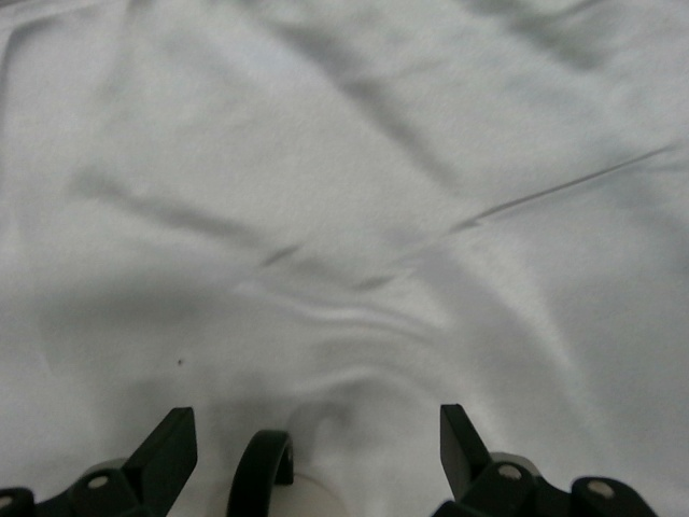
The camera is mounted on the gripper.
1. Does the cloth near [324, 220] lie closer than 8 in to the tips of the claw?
Yes
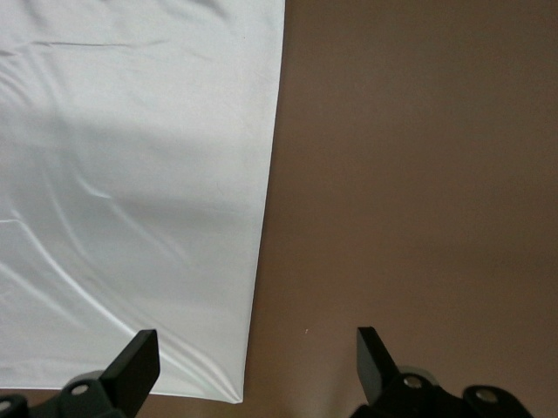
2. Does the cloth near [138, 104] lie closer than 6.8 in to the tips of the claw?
No
